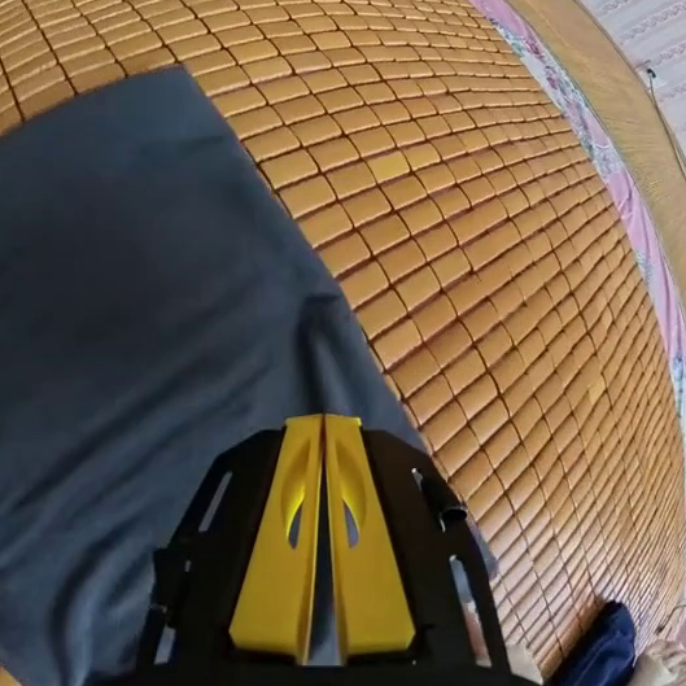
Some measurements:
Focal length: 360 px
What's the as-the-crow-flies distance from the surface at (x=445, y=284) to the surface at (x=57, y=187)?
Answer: The distance of the surface at (x=445, y=284) from the surface at (x=57, y=187) is about 30.6 cm.
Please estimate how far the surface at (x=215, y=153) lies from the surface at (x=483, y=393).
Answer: The Euclidean distance from the surface at (x=215, y=153) to the surface at (x=483, y=393) measures 28.7 cm.
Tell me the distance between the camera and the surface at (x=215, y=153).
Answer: In camera coordinates, the surface at (x=215, y=153) has a depth of 24.0 cm.
